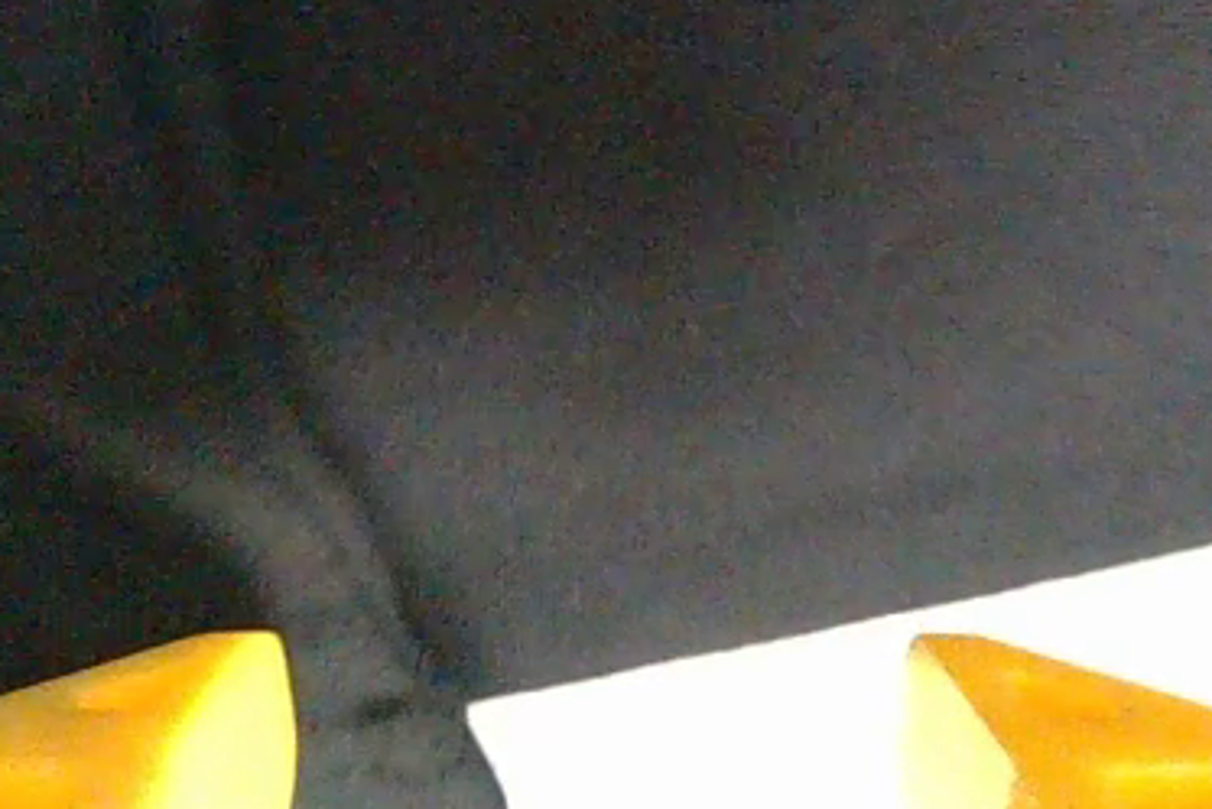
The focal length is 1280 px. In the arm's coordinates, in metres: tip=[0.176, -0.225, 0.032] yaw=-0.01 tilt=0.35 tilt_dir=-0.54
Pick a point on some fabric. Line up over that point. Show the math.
Fabric: at (482, 69)
Where the gripper would land: (513, 486)
Offset right in the picture ≈ -0.001 m
Offset up in the picture ≈ 0.042 m
Picture right, in the arm's axes = (cos(yaw), sin(yaw)) = (cos(-0.01), sin(-0.01)) = (1.000, -0.010)
Picture up, in the arm's axes = (-sin(yaw), cos(yaw)) = (0.010, 1.000)
Move = offset right × picture right + offset up × picture up = -0.001 × (1.000, -0.010) + 0.042 × (0.010, 1.000) = (-0.001, 0.042) m
New position = tip + move = (0.176, -0.225) + (-0.001, 0.042) = (0.175, -0.183) m
Distance to move = √((-0.001)² + 0.042²) = 0.042 m
Lined up before the move (within 0.02 m)? 0.042 ≥ 0.02, so no
